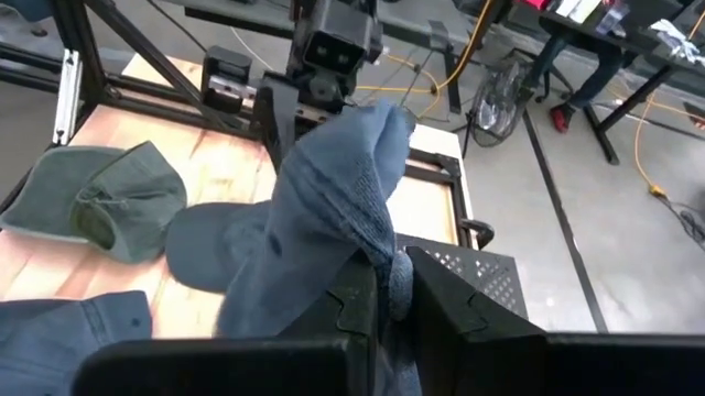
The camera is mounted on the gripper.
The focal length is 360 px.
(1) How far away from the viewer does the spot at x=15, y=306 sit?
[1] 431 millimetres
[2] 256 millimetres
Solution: 1
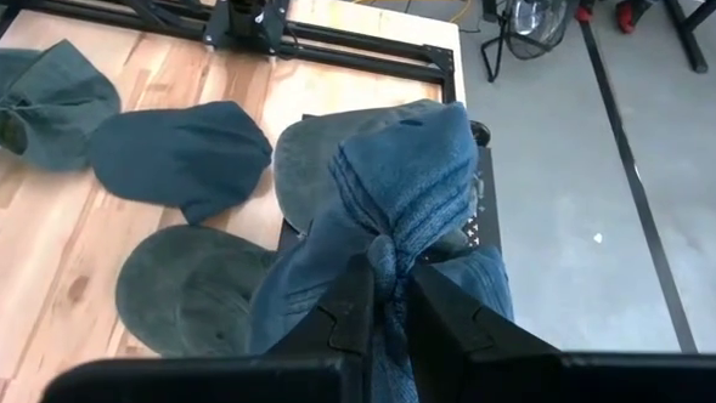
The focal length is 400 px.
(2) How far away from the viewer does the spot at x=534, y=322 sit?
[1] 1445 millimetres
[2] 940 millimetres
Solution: 1
